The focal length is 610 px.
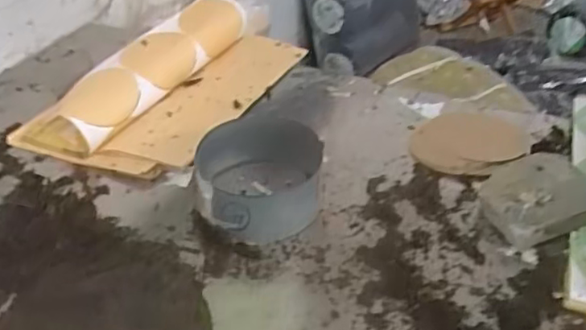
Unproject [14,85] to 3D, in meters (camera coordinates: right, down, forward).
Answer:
(-0.555, -0.158, 1.225)

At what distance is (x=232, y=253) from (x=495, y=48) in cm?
169.6

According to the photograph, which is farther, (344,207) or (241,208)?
(344,207)

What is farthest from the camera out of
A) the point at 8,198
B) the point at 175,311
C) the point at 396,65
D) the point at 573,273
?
the point at 396,65

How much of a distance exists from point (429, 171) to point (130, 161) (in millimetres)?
481

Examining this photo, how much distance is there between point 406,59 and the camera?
147.6 cm

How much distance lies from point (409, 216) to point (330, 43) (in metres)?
1.435

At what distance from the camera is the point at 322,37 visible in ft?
7.337

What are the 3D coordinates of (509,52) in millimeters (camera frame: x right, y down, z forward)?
(755, -391, 2138)

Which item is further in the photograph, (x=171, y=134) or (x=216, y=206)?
(x=171, y=134)

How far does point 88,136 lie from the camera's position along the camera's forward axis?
1.051 metres

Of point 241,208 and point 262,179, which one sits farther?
point 262,179

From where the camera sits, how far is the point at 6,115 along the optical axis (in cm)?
117.2

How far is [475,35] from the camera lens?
2.574m

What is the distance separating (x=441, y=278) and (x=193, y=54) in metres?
0.649

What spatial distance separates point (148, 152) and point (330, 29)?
1.377m

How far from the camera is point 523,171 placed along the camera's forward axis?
35.70 inches

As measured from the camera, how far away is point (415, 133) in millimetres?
1038

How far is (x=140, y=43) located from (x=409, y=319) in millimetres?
713

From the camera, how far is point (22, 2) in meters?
1.266

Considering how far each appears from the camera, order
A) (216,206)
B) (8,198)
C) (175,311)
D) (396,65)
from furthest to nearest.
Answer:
(396,65) > (8,198) > (216,206) > (175,311)

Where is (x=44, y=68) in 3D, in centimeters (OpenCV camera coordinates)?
(-51.2, -20.0, 126.8)

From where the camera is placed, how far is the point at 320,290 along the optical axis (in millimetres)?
793
